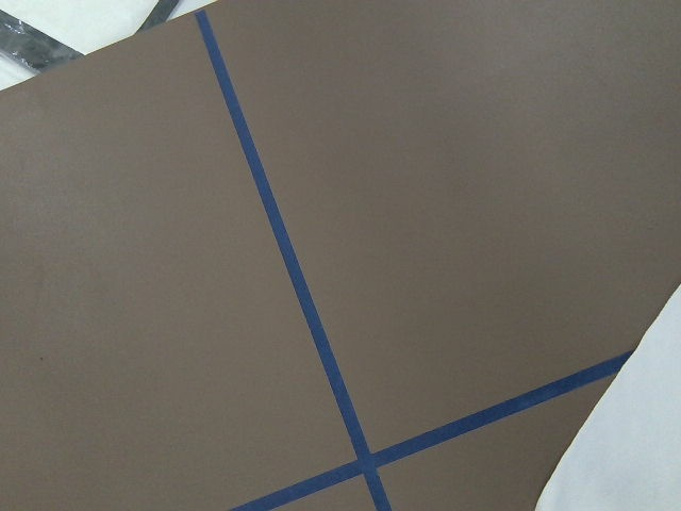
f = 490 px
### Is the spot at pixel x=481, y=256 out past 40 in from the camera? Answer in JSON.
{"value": false}

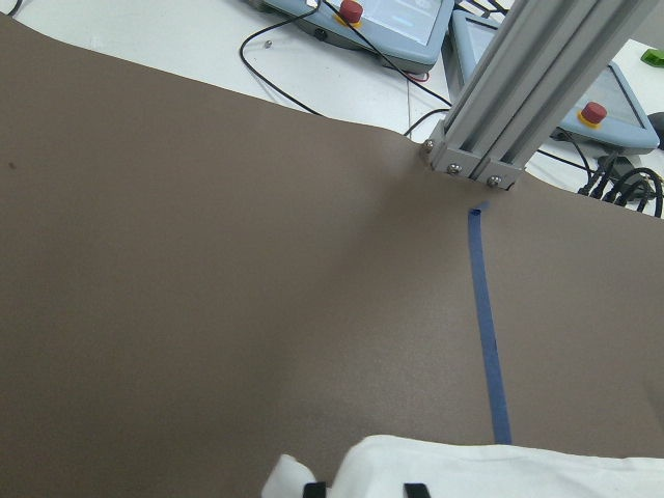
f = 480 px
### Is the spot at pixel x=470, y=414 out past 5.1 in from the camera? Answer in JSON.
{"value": true}

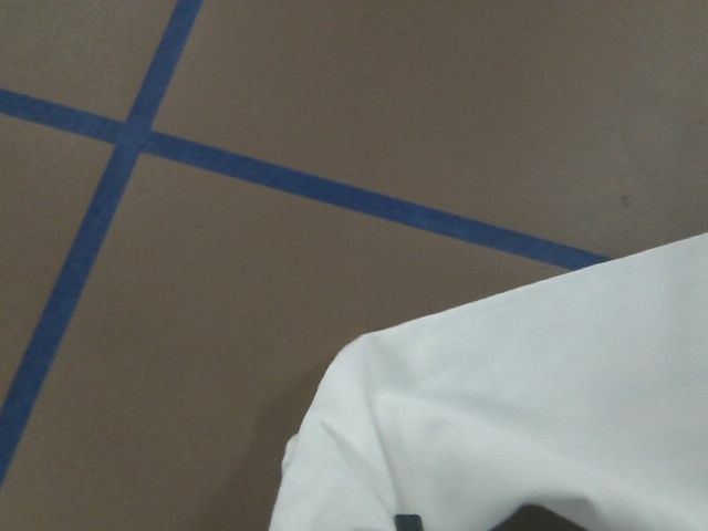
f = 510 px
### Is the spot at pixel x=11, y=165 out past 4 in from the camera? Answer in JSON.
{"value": true}

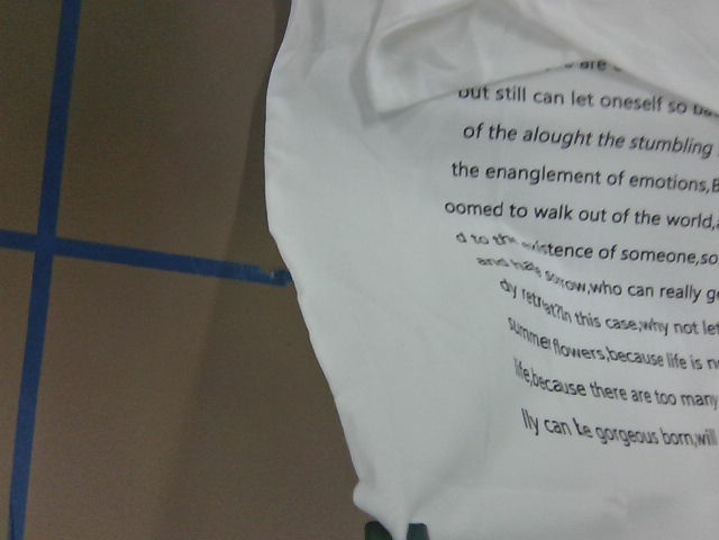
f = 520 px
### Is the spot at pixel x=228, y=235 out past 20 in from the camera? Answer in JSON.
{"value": false}

